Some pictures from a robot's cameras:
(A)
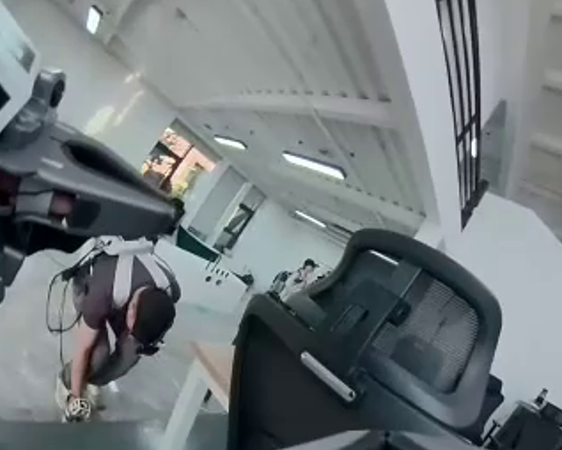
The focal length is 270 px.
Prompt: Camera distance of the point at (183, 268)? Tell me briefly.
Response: 3.81 m from the camera.

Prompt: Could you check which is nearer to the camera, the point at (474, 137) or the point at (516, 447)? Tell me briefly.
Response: Looks like the point at (516, 447).

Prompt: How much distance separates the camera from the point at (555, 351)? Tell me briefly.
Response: Roughly 1.66 m from the viewpoint.

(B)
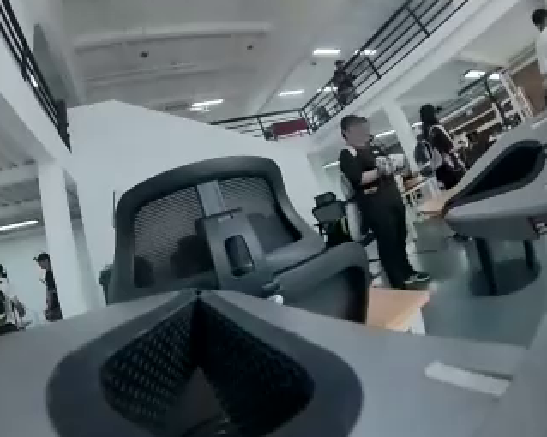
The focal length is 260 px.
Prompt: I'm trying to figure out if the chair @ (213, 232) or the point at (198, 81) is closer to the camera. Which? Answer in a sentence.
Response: Pretty sure it's the chair @ (213, 232).

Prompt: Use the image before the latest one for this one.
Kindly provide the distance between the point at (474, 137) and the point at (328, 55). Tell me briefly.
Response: Looks like 1.85 m.

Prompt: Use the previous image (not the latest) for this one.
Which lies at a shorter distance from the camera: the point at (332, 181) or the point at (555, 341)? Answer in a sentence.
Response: The point at (555, 341) is in front.

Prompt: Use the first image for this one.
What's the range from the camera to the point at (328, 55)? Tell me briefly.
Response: 1.99 m from the camera.

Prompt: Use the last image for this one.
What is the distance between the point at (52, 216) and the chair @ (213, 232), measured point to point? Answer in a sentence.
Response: I get 2.63 m.

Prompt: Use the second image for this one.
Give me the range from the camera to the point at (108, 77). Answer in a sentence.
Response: Its depth is about 5.07 m.

